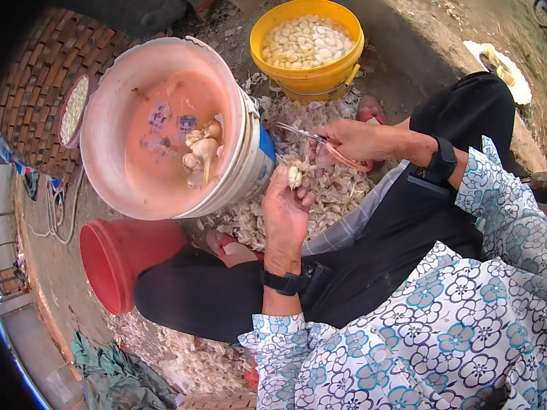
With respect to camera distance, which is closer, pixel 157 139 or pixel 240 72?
pixel 157 139

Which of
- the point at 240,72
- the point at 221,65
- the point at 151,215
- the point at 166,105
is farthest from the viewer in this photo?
the point at 240,72

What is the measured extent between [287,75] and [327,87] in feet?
0.372

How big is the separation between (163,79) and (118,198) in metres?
0.255

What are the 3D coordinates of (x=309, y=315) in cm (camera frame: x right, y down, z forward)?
(5.3, 17.3, 29.3)

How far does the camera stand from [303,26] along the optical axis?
40.6cm

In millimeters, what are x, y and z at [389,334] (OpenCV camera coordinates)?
(107, 125, 151)

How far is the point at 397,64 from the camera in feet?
1.629

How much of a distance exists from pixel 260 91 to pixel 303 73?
335mm

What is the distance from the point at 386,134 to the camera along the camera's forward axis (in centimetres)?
21.9

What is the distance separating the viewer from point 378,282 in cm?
22.9

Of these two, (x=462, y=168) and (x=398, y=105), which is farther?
(x=398, y=105)

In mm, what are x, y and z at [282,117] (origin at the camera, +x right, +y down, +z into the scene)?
(23, -264, 596)

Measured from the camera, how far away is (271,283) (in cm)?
28.2

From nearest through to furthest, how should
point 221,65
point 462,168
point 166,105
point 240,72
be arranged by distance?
point 462,168
point 221,65
point 166,105
point 240,72

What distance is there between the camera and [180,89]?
0.363 m

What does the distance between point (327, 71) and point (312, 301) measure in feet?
1.438

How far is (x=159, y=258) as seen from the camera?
2.026 ft

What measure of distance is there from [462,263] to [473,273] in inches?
0.83

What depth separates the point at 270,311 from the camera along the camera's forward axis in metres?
0.279

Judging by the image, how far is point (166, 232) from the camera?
70.8 centimetres

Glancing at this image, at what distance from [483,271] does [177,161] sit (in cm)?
53.2

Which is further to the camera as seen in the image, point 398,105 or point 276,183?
point 398,105
